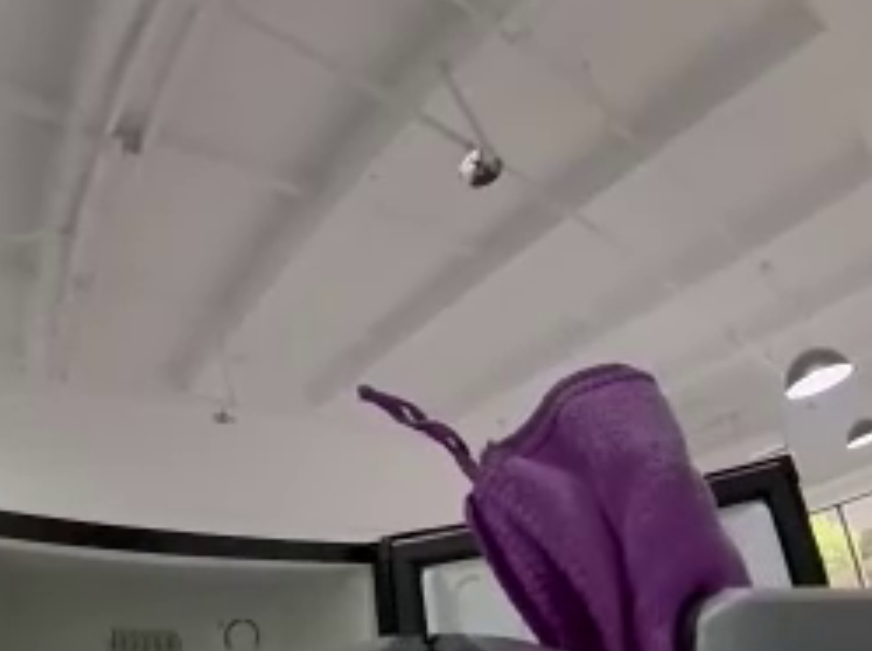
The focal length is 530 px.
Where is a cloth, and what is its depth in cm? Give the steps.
Pixel: (611, 502)
Opposite edges: (487, 563), (680, 431)
Size in the image = sqrt((680 - 487)^2 + (563 - 431)^2) = 234 px
Real size: about 6.4 cm
Distance from the camera = focal length * real size / size in the image = 530 * 6.4 / 234 = 14.5 cm
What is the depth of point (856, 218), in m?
3.52
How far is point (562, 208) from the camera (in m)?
3.40
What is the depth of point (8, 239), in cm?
294.6
